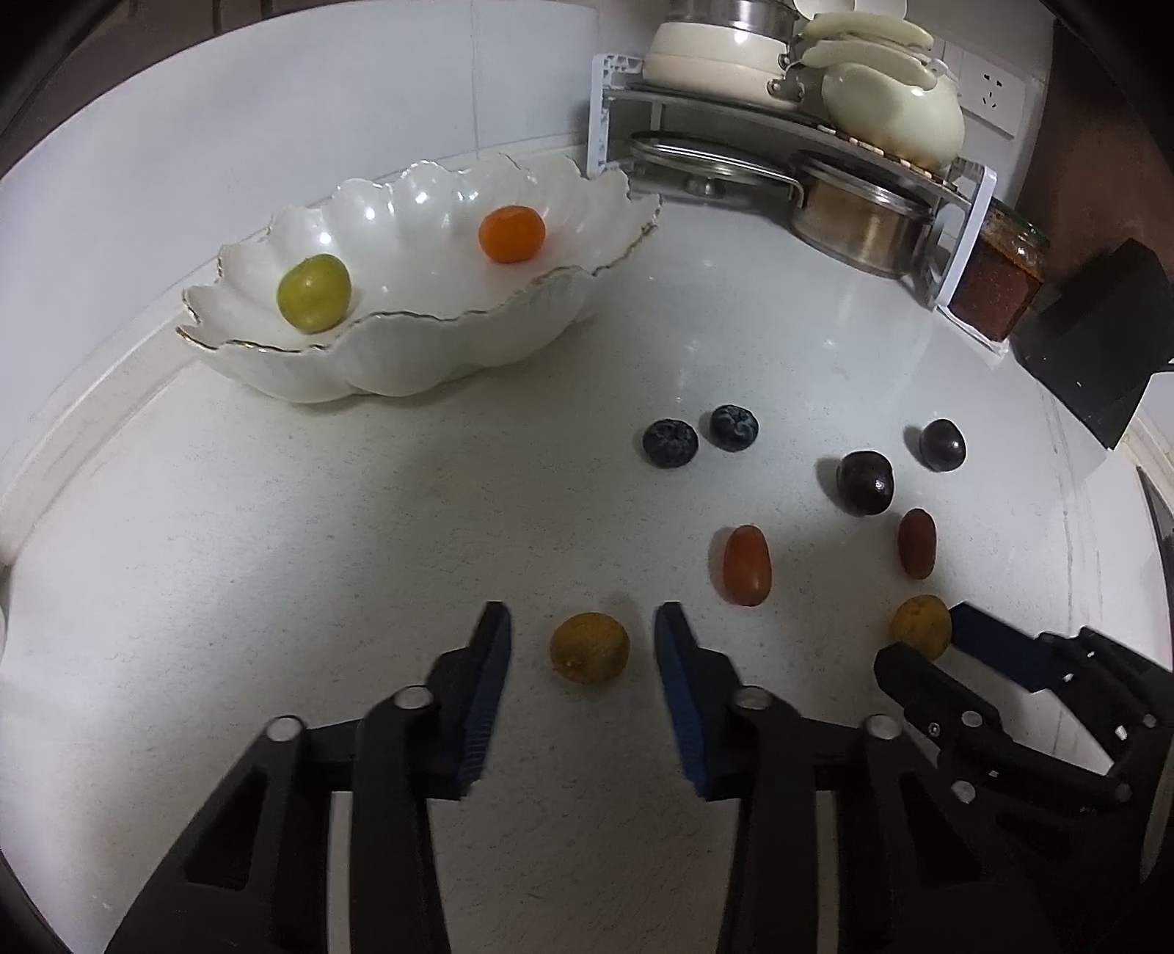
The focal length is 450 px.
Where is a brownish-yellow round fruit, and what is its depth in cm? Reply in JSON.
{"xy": [589, 647], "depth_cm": 12.3}
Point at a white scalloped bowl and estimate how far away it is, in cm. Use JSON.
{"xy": [412, 352], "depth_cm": 14.7}
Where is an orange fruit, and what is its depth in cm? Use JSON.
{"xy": [511, 232], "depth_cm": 25.6}
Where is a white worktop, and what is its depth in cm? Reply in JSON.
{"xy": [293, 585], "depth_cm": 14.7}
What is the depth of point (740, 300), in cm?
27.5
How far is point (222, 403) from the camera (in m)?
0.209
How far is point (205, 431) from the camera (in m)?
0.195
